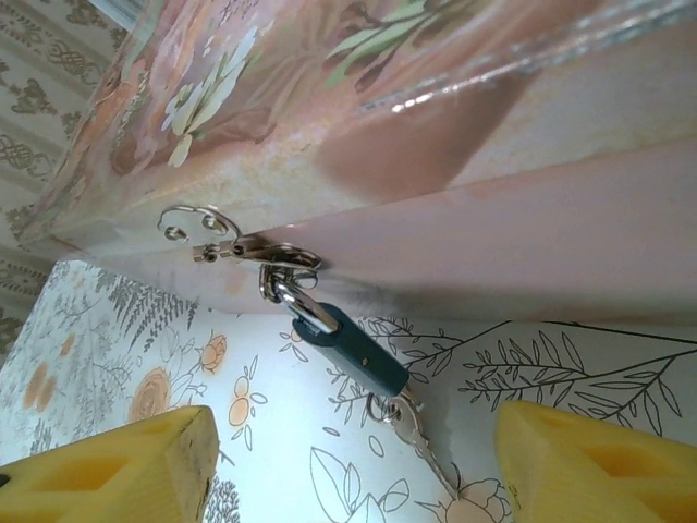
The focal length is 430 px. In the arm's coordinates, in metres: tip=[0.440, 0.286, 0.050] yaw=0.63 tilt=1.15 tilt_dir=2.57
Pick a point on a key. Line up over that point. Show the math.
Key: pixel (414, 436)
Going straight down, the gripper lands at: (434, 443)
Gap right in the picture: about -0.006 m
Gap up in the picture: about 0.003 m
Picture right, in the arm's axes = (cos(yaw), sin(yaw)) = (cos(0.63), sin(0.63)) = (0.808, 0.589)
Picture up, in the arm's axes = (-sin(yaw), cos(yaw)) = (-0.589, 0.808)
Move = gap right * picture right + gap up * picture up = -0.006 * (0.808, 0.589) + 0.003 * (-0.589, 0.808) = (-0.007, -0.001) m
Target = tip + move = (0.440, 0.286) + (-0.007, -0.001) = (0.433, 0.285) m
Distance to move = sqrt((-0.007)^2 + (-0.001)^2) = 0.007 m
Lined up before moving (within 0.02 m)? 0.007 < 0.02, so yes
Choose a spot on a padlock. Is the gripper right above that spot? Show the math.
Padlock: pixel (354, 351)
Going straight down, the gripper lands at: (434, 443)
Gap right in the picture: about 0.001 m
Gap up in the picture: about 0.017 m
Picture right, in the arm's axes = (cos(yaw), sin(yaw)) = (cos(0.63), sin(0.63)) = (0.808, 0.589)
Picture up, in the arm's axes = (-sin(yaw), cos(yaw)) = (-0.589, 0.808)
Move = gap right * picture right + gap up * picture up = 0.001 * (0.808, 0.589) + 0.017 * (-0.589, 0.808) = (-0.009, 0.014) m
Target = tip + move = (0.440, 0.286) + (-0.009, 0.014) = (0.431, 0.300) m
Distance to move = sqrt((-0.009)^2 + 0.014^2) = 0.017 m
Lined up (within 0.02 m)? 0.017 < 0.02, so yes
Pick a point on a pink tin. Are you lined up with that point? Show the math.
Pink tin: pixel (490, 218)
Going straight down, the gripper lands at: (434, 443)
Gap right in the picture: about 0.046 m
Gap up in the picture: about 0.019 m
Picture right, in the arm's axes = (cos(yaw), sin(yaw)) = (cos(0.63), sin(0.63)) = (0.808, 0.589)
Picture up, in the arm's axes = (-sin(yaw), cos(yaw)) = (-0.589, 0.808)
Move = gap right * picture right + gap up * picture up = 0.046 * (0.808, 0.589) + 0.019 * (-0.589, 0.808) = (0.026, 0.042) m
Target = tip + move = (0.440, 0.286) + (0.026, 0.042) = (0.466, 0.328) m
Distance to move = sqrt(0.026^2 + 0.042^2) = 0.049 m
Lined up (within 0.02 m)? 0.049 >= 0.02, so no
